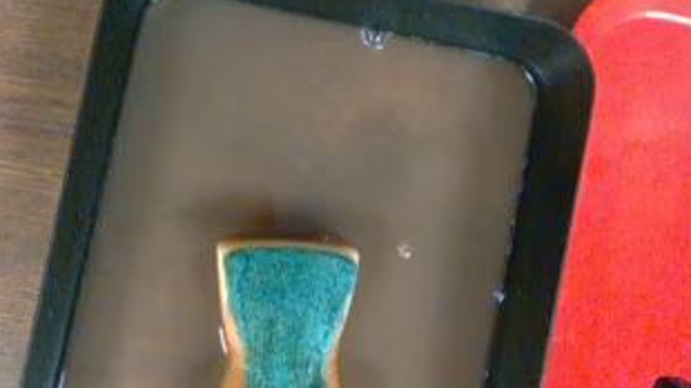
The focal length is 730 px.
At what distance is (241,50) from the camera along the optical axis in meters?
0.301

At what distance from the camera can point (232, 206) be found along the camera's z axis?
298 mm

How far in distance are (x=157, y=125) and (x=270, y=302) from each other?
0.088 m

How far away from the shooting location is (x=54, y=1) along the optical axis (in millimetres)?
293

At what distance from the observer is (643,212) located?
1.066 ft

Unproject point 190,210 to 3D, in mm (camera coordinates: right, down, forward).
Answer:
(-64, 7, 295)

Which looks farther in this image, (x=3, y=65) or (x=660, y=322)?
(x=660, y=322)

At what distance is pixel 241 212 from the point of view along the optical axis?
299 millimetres

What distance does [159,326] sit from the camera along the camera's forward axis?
0.292 meters

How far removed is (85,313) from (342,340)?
10.5cm

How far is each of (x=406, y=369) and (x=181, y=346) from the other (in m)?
0.093

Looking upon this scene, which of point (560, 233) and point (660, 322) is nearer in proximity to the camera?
point (560, 233)

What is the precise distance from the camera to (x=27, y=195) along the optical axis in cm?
28.9

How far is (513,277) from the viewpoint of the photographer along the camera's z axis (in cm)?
30.8

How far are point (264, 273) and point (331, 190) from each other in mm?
51

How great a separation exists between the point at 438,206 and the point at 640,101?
10.3cm

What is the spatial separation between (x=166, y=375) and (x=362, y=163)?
11.8 cm

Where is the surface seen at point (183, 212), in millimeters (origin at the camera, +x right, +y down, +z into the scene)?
(-67, 8, 295)

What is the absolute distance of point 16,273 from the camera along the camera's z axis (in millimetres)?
287

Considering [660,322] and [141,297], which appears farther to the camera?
[660,322]

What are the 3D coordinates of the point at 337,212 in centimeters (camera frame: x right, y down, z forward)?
(-0.4, 0.8, 30.5)
